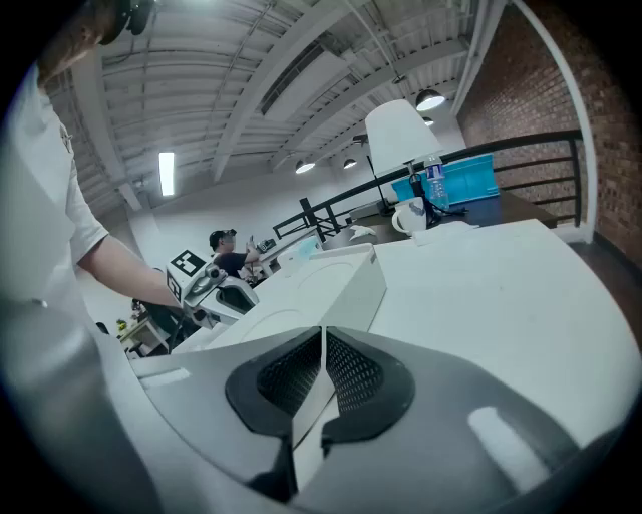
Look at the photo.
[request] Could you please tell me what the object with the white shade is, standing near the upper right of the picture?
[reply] A table lamp
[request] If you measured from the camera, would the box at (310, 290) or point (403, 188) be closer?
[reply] the box at (310, 290)
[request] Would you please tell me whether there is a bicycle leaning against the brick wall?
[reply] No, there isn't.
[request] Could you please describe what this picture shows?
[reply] A wide-angle view from a gripper shows a white table with a long white box on it, in a room with a brick wall and a high beamed ceiling, with one person close by on the left and another seated in the background.
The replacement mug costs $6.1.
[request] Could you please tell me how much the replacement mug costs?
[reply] The replacement mug costs $6.1.
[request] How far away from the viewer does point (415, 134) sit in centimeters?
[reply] 33.2 centimeters
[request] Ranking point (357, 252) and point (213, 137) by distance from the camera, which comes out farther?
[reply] point (213, 137)
